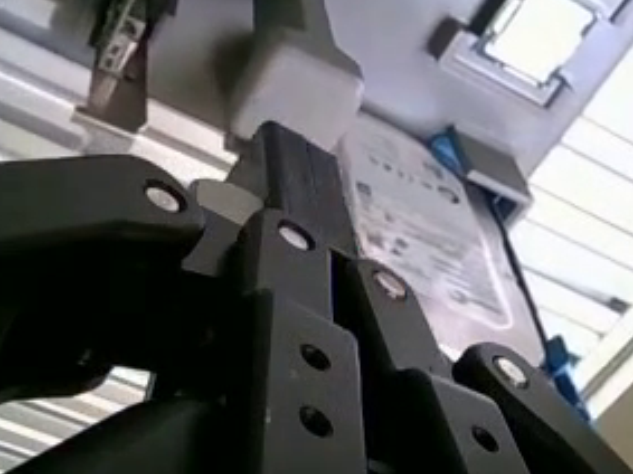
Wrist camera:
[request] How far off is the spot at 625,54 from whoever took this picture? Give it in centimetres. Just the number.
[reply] 37.8
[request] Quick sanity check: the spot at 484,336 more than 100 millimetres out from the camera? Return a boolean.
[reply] true
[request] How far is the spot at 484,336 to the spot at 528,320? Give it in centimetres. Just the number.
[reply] 3.2
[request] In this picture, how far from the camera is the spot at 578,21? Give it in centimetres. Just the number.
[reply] 35.2
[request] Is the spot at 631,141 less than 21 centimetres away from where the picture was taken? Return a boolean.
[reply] false
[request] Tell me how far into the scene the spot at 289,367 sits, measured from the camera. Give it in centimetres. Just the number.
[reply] 8.8
